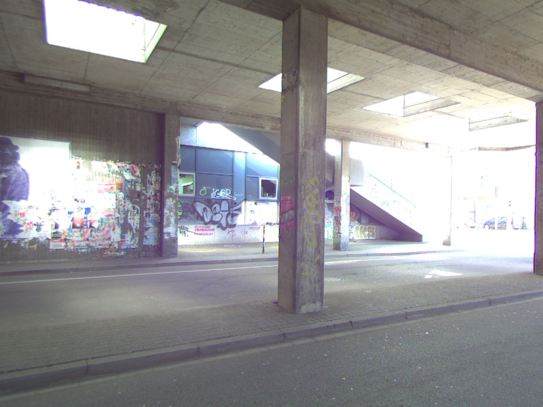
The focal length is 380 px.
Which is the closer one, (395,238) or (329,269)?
(329,269)

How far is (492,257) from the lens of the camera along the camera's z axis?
12.9 meters

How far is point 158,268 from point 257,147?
7.74 metres

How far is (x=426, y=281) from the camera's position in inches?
292

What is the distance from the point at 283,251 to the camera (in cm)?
537

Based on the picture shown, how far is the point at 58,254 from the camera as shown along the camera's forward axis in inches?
445

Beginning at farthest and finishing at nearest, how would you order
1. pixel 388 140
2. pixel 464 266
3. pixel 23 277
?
pixel 388 140 → pixel 464 266 → pixel 23 277

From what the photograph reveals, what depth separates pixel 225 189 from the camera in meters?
17.4

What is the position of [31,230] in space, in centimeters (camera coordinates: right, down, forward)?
(-658, 72, 1101)

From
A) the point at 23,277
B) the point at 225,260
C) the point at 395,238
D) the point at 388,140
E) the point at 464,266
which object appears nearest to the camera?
the point at 23,277

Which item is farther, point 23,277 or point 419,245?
point 419,245

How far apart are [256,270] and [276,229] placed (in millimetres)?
4398

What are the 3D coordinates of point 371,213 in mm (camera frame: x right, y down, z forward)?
(5564, 537, 20936)

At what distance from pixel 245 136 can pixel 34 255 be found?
8.34 m

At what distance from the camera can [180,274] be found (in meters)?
9.21

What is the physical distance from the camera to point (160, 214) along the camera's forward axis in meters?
12.5

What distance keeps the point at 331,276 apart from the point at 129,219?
684cm

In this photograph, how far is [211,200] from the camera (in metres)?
17.0

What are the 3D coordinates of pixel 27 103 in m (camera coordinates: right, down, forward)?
(-6.62, -2.62, 11.00)

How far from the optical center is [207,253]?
1300cm

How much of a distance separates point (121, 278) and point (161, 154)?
502 centimetres

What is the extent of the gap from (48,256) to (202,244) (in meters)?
5.91

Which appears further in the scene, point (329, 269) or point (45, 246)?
point (45, 246)
